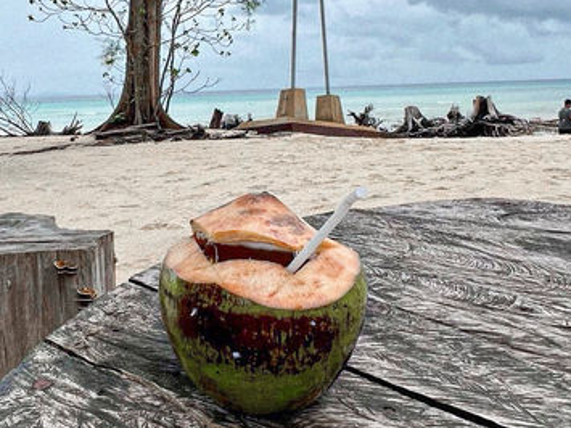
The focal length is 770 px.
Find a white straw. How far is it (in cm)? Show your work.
Pixel: (327, 227)
Edges: (290, 272), (362, 187)
Size in pixels = sqrt((362 - 290)**2 + (272 - 187)**2) = 111 px
Real size ~ 9.0 cm
Distance from the camera = focal length * real size / size in pixels = 770 * 9.0 / 111 = 62.4 cm
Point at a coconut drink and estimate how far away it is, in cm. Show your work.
Pixel: (262, 304)
Edges: (243, 195), (282, 411)
Size in pixels = sqrt((282 - 243)**2 + (411 - 195)**2) = 219 px
Real size ~ 17.5 cm
Distance from the camera = focal length * real size / size in pixels = 770 * 17.5 / 219 = 61.5 cm
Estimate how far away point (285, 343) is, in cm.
58.9
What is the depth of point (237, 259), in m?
0.63
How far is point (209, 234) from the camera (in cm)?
64.1
